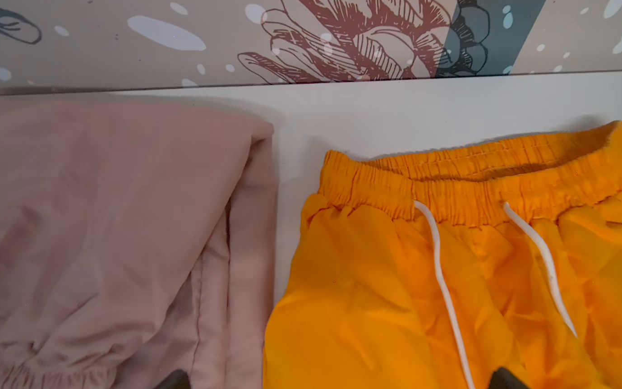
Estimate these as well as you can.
distance from camera to the spot at (619, 137)? I need it in cm. Tell me briefly.
25.6 cm or so.
distance from camera to the spot at (119, 320)? I need it in cm. Tell me briefly.
21.7 cm or so.
distance from camera to the spot at (198, 368)? I need it in cm. Tell me briefly.
21.9 cm or so.
distance from camera to the pink shorts at (71, 250)? I need it in cm. Tell me briefly.
24.9 cm or so.
distance from camera to the spot at (316, 228)? I need it in cm. Tell me briefly.
25.3 cm or so.
